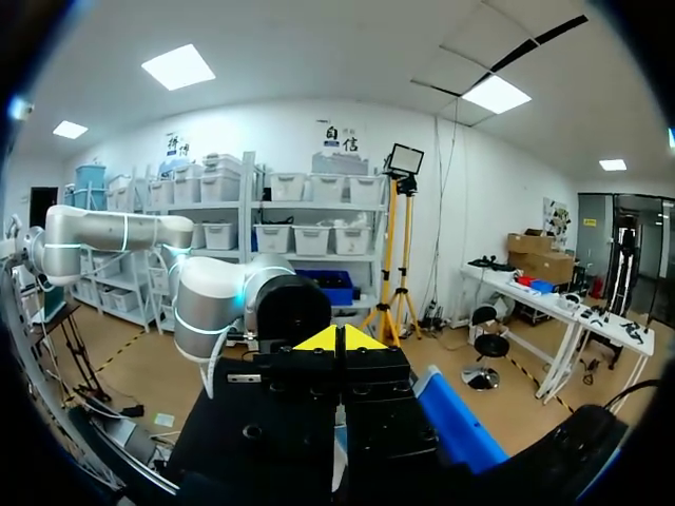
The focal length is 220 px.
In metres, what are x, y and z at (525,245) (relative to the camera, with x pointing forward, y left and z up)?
(2.301, -2.534, 0.016)

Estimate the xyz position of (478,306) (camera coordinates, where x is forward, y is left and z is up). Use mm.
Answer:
(2546, -1854, -817)

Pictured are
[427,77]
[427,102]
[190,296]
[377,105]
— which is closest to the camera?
[190,296]

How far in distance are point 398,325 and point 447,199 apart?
1.56 m

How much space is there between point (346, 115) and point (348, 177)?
0.99 meters

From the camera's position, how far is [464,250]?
2.52 meters

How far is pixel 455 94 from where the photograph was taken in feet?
5.59

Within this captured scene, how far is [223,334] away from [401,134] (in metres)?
2.59

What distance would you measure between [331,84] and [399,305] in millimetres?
2310

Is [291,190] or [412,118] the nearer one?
[291,190]

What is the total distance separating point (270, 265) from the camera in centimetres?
35.8

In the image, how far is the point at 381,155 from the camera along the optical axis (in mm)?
2275

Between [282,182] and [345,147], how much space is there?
93.1 centimetres

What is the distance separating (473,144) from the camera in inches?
94.21

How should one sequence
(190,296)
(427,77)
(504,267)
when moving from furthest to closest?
(504,267)
(427,77)
(190,296)

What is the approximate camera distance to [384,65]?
4.783 feet

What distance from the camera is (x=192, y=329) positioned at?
0.26 m

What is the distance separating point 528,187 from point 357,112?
9.777 ft

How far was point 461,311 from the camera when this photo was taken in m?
2.57

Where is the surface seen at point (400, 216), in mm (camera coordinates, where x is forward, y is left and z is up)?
(2356, -632, 323)

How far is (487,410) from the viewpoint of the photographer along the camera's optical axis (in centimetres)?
102.4

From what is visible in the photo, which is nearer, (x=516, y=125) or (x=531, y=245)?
(x=516, y=125)

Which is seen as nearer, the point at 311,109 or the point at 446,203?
the point at 311,109
